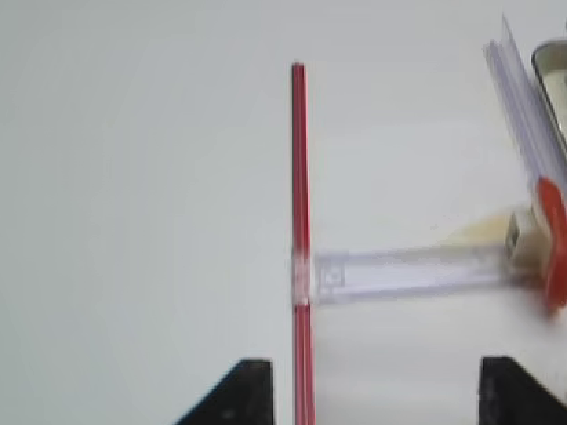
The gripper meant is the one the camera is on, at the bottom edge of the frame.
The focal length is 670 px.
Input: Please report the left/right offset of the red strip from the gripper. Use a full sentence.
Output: The lateral move that lines the hand up with the red strip is 1.7 inches left.
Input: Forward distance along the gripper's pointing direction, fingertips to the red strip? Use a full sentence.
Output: Moving straight along its axis, the tool tip reaches the level of the red strip after 10.4 inches.
